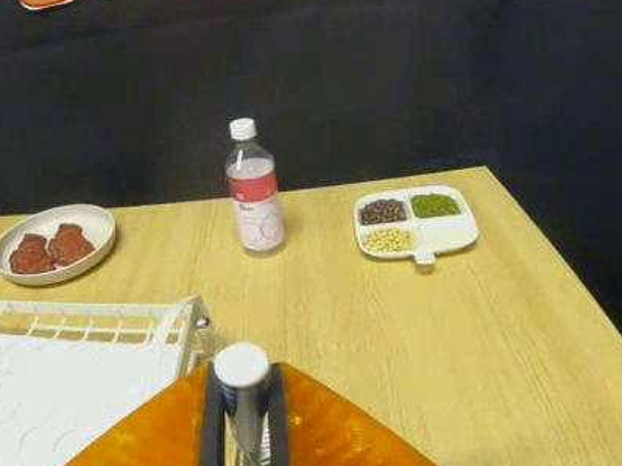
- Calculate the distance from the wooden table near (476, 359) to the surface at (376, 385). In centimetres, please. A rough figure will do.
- 9 cm
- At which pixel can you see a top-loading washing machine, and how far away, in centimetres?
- no top-loading washing machine visible
